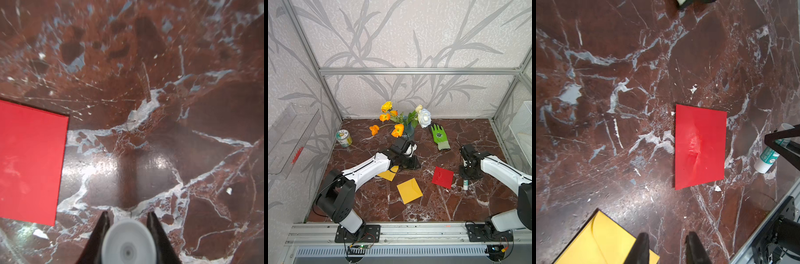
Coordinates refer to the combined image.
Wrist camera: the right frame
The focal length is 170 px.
The arm brings its fingertips to the yellow envelope at 596,258 by translating the gripper 7.6 cm to the left, 9.1 cm down and 4.5 cm forward.
The lateral move that lines the hand up with the glue stick at 767,156 is 17.1 cm to the right.
The gripper's remaining advance to be level with the glue stick at 767,156 is 18.5 cm.
